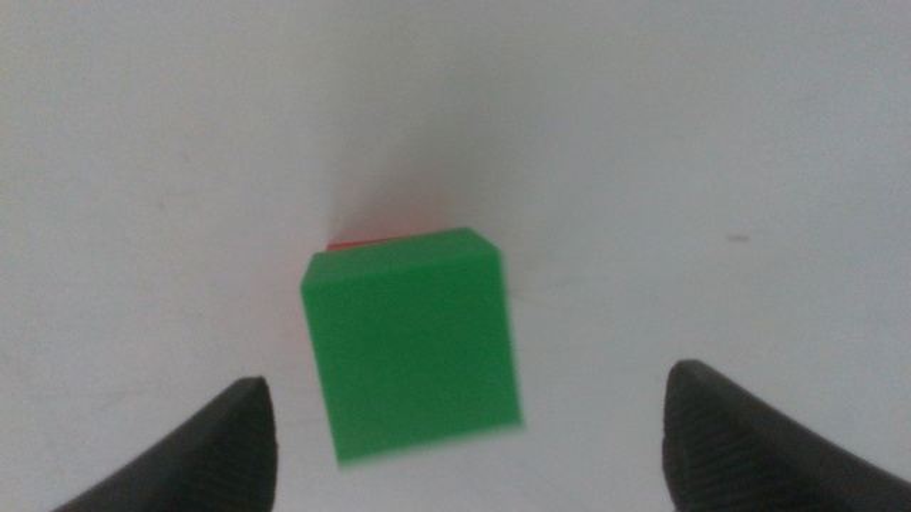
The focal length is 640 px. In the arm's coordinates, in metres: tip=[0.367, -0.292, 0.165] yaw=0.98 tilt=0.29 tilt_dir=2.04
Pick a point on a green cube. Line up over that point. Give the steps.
Green cube: at (410, 342)
Where the gripper would land: (455, 358)
Offset right in the picture ≈ -0.011 m
Offset up in the picture ≈ 0.006 m
Picture right, in the arm's axes = (cos(yaw), sin(yaw)) = (cos(0.98), sin(0.98)) = (0.557, 0.830)
Picture up, in the arm's axes = (-sin(yaw), cos(yaw)) = (-0.830, 0.557)
Move = offset right × picture right + offset up × picture up = -0.011 × (0.557, 0.830) + 0.006 × (-0.830, 0.557) = (-0.011, -0.006) m
Target = tip + move = (0.367, -0.292) + (-0.011, -0.006) = (0.356, -0.298) m
Distance to move = √((-0.011)² + (-0.006)²) = 0.013 m
Lined up before moving (within 0.02 m)? 0.013 < 0.02, so yes
